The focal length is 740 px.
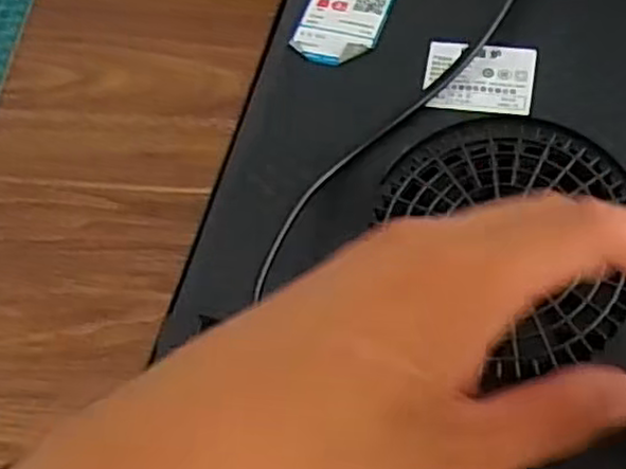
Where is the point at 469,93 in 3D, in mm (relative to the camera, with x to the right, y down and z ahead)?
(79, -71, 360)

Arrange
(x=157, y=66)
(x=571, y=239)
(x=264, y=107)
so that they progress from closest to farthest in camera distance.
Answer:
(x=571, y=239) < (x=264, y=107) < (x=157, y=66)

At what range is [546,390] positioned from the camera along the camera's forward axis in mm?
184

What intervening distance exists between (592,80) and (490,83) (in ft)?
0.17

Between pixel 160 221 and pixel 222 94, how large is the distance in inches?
3.37

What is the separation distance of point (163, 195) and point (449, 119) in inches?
6.89

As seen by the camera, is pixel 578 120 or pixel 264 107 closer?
pixel 578 120

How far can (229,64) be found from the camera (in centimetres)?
46.6

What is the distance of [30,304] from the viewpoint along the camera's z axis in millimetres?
431

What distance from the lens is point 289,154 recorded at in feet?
1.23

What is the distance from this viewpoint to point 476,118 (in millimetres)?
356

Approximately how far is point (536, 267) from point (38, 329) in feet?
1.04

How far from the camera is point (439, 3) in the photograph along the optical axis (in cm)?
39.4

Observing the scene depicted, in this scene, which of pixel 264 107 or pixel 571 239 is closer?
pixel 571 239

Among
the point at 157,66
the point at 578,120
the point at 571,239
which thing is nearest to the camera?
the point at 571,239

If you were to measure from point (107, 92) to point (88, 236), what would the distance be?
0.10 metres

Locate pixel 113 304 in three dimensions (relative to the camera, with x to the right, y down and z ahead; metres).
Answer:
(-0.102, 0.037, 0.424)

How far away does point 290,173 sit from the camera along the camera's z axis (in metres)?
0.37

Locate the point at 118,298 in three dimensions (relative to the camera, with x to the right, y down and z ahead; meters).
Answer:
(-0.100, 0.034, 0.425)

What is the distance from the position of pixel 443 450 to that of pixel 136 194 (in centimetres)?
31.0

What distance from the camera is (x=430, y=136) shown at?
35.7 centimetres

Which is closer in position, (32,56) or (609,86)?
(609,86)

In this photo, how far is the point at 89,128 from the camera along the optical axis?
0.47 meters
